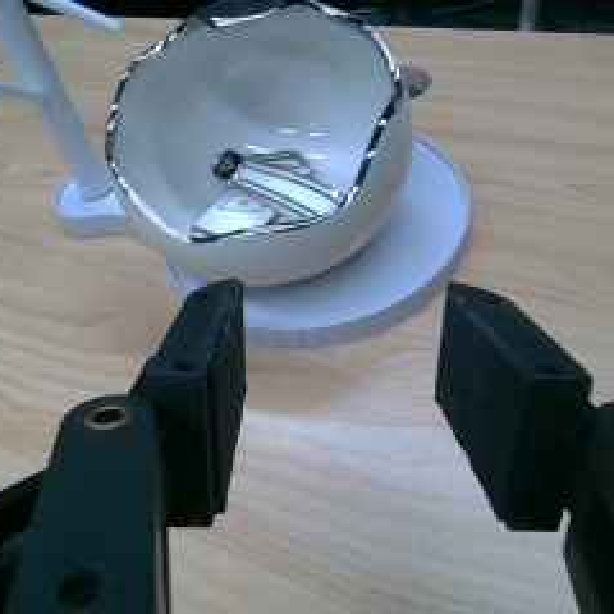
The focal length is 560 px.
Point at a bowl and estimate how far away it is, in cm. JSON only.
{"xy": [259, 144], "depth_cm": 30.3}
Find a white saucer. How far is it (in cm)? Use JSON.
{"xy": [321, 313], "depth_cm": 25.8}
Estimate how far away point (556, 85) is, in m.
0.37
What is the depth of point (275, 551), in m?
0.21
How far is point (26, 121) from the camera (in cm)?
46.3
